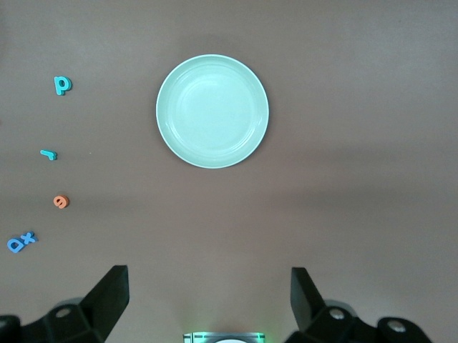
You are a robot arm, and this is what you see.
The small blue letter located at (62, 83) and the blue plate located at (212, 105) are 11 inches apart.
